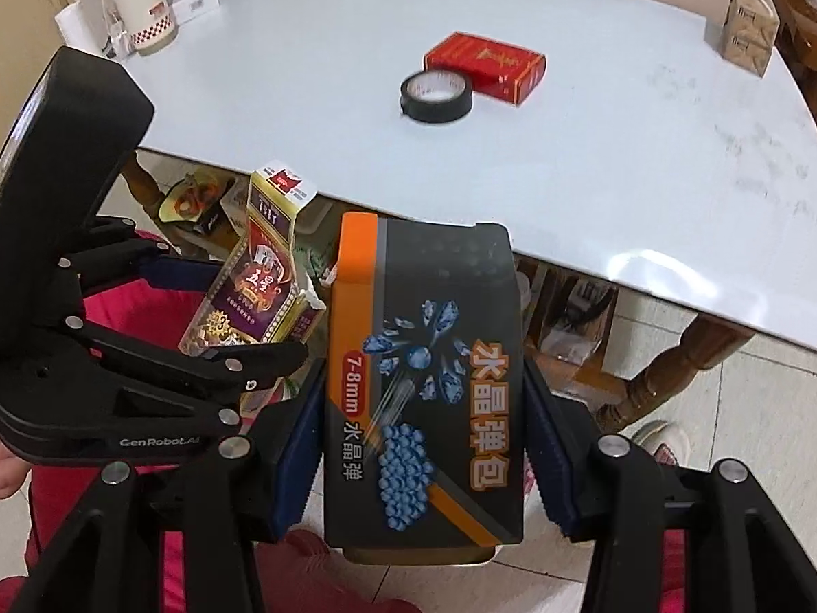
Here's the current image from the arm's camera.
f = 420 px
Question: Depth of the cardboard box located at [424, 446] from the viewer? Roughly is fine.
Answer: 4 in

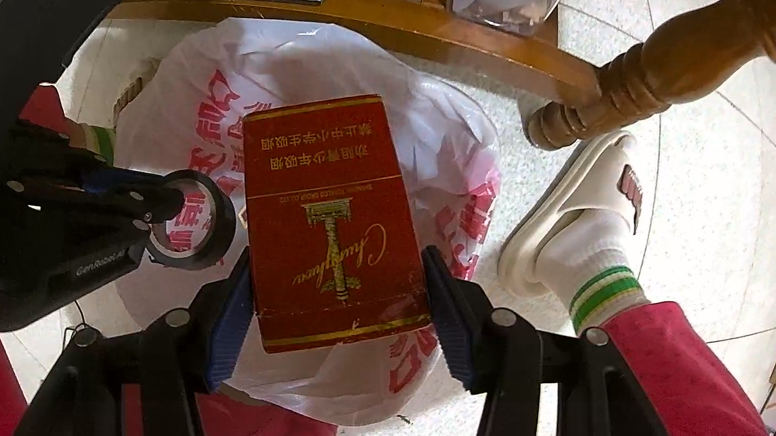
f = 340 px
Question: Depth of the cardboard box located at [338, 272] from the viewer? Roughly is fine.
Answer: 4 in

